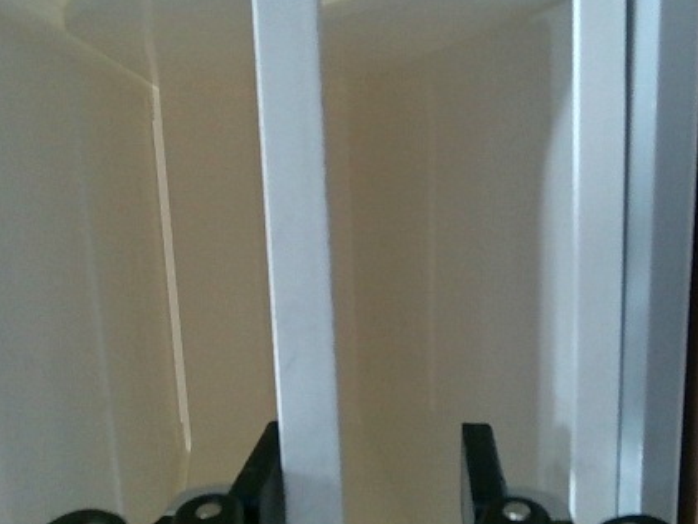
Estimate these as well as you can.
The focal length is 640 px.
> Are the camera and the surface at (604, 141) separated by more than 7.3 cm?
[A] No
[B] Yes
B
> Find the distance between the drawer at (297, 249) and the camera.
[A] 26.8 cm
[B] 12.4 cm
B
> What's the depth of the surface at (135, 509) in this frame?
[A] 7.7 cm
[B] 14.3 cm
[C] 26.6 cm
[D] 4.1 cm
C
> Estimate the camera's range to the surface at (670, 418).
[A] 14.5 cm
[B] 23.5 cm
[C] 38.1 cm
A
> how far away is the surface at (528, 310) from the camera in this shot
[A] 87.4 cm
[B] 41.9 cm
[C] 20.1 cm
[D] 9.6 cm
C
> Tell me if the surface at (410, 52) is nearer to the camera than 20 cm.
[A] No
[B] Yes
A
